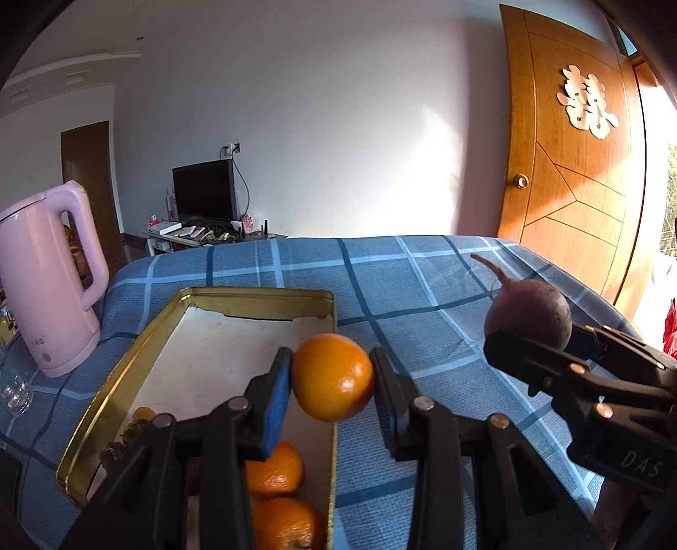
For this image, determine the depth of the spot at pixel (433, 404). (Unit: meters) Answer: about 0.074 meters
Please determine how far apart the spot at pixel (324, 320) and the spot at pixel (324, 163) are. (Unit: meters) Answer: about 1.276 meters
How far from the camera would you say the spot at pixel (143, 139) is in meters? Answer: about 2.032 meters
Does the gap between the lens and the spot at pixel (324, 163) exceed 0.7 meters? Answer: yep
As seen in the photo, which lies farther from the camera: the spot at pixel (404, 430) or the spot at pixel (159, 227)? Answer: the spot at pixel (159, 227)
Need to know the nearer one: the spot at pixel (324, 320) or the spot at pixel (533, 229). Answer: the spot at pixel (324, 320)
